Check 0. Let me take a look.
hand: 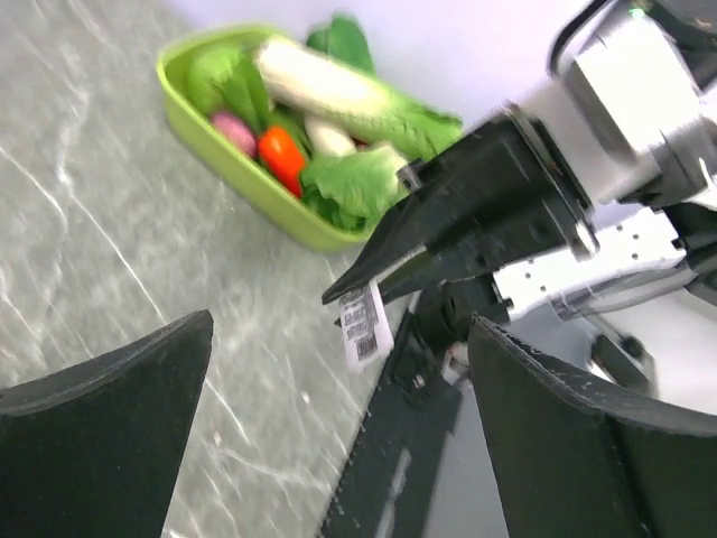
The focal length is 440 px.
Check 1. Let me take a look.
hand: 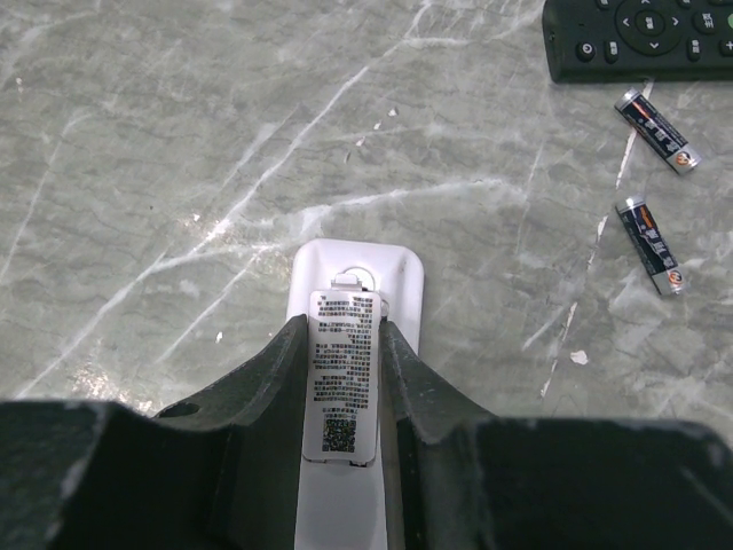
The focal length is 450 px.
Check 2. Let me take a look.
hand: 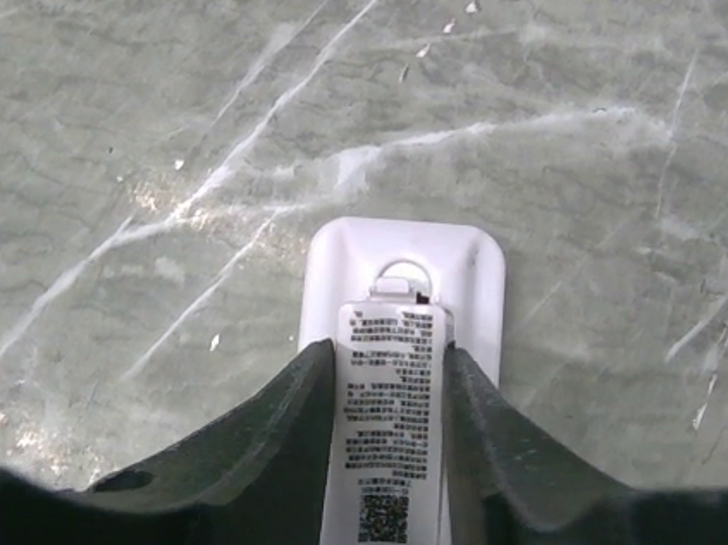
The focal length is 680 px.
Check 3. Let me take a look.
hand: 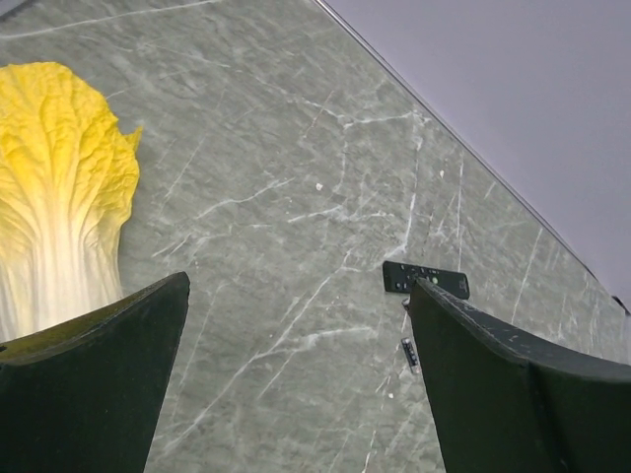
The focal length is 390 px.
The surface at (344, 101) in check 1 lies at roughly 19.5 cm from the camera.
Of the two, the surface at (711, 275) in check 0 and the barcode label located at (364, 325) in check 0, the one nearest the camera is the barcode label located at (364, 325) in check 0.
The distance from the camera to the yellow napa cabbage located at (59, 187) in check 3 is 23.8 cm.
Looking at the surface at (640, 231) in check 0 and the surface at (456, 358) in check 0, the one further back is the surface at (456, 358) in check 0.
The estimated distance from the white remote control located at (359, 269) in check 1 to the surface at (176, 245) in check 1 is 7.7 cm.
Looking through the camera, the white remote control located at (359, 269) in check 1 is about 16.2 cm away.
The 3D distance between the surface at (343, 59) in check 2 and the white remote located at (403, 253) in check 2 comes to 6.7 cm.
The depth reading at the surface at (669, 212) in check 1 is 19.0 cm.
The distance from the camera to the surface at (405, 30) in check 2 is 19.4 cm.
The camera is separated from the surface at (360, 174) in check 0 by 54.7 cm.
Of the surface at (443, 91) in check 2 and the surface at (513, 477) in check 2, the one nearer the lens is the surface at (513, 477) in check 2.
